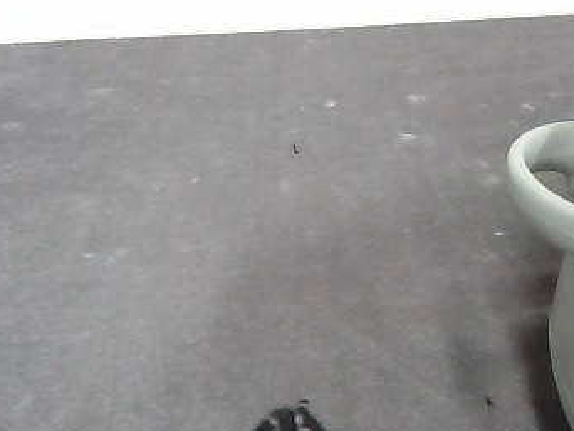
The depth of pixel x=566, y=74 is 61.3 cm.
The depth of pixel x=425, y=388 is 30.6 cm.
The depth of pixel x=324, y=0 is 75.4 cm.
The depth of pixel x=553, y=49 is 66.8 cm.
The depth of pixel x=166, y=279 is 38.6 cm.
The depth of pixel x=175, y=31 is 76.4 cm.
